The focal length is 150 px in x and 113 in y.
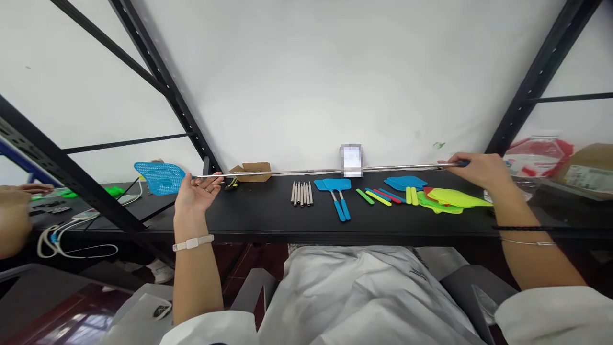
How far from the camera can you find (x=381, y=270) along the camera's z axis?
371mm

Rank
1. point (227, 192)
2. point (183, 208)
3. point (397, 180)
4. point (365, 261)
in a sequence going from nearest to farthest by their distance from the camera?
1. point (183, 208)
2. point (365, 261)
3. point (397, 180)
4. point (227, 192)

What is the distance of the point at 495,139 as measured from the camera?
541mm

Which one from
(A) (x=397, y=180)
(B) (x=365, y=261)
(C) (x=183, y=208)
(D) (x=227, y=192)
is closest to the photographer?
(C) (x=183, y=208)

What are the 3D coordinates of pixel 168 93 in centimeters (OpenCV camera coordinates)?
(-49.5, -36.8, 53.6)

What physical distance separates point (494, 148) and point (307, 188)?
2.332ft

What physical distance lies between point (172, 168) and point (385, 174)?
0.684m

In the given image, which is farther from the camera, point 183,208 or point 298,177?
point 298,177

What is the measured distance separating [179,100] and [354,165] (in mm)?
724

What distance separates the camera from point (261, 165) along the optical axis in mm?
718

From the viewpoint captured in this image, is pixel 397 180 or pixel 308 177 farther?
pixel 308 177

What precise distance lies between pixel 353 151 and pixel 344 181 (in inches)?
6.39

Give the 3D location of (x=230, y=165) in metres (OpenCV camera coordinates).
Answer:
(-0.384, -0.047, 0.736)

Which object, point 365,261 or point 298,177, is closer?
point 365,261

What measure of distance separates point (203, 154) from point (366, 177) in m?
0.728

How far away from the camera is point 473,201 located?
0.392m

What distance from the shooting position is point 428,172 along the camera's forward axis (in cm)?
63.1

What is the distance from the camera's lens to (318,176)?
25.55 inches

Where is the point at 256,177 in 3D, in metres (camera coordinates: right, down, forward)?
(-0.230, 0.027, 0.663)

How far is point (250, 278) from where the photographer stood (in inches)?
13.69

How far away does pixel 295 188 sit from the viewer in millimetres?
565

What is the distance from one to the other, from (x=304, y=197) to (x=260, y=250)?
2.832 ft

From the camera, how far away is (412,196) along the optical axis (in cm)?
43.0
